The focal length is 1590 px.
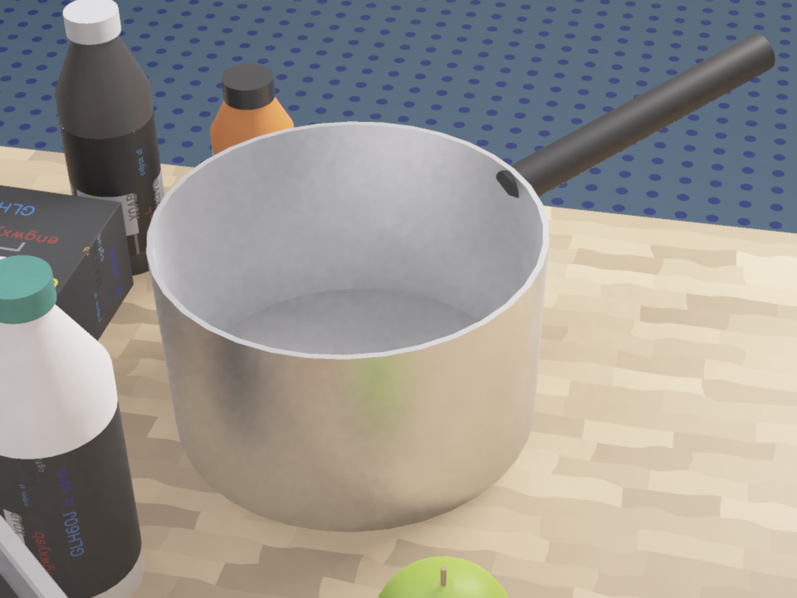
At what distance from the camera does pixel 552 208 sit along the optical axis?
39.34 inches

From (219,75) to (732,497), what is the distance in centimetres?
166.1

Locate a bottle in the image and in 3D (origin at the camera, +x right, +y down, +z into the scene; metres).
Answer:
[109,121], at (-0.161, -0.099, 0.884)

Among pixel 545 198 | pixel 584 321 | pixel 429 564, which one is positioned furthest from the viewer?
pixel 545 198

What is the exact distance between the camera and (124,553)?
2.418ft

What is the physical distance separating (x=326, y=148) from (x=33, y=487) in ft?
0.91

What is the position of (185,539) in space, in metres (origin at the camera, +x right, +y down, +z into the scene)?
(-0.105, 0.119, 0.783)

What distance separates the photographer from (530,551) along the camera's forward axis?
2.537 feet

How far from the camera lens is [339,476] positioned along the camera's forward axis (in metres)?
0.76

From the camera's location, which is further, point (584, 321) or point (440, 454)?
point (584, 321)

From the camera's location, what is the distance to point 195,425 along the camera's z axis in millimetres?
791

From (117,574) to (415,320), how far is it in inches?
9.81

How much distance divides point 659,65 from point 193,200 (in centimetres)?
161.6

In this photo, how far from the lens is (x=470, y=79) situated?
2323 millimetres

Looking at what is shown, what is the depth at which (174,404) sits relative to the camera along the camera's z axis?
81.6cm

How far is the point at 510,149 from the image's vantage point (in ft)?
7.13

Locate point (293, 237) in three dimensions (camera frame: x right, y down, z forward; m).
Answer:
(-0.060, -0.035, 0.902)

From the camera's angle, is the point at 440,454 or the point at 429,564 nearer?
the point at 429,564
